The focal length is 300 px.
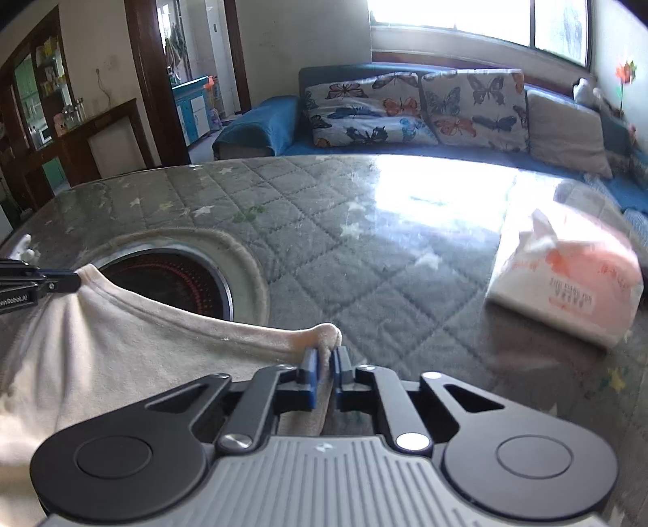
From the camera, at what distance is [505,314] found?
0.187m

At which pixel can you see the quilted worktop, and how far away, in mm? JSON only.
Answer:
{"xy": [364, 251], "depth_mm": 247}

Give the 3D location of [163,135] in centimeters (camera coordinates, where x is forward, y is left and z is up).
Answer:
(180.7, 120.0, 110.4)

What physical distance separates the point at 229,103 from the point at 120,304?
3550 mm

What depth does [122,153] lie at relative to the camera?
1.686 metres

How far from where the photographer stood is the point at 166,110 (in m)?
1.759

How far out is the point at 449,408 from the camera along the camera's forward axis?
6.6 centimetres

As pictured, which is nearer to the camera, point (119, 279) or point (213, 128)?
point (119, 279)

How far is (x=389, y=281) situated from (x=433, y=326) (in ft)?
0.167

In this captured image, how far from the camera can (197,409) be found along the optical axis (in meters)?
0.066

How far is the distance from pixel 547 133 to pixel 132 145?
104.69 inches

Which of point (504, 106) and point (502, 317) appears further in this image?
point (504, 106)

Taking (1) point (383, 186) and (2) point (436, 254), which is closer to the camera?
(2) point (436, 254)

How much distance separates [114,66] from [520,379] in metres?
2.527

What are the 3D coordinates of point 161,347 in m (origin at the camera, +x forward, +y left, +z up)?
(0.166, 0.102, -0.040)

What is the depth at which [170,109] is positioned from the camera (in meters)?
1.783

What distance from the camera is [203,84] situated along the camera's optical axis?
227.3 cm

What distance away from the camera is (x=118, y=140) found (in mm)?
1607
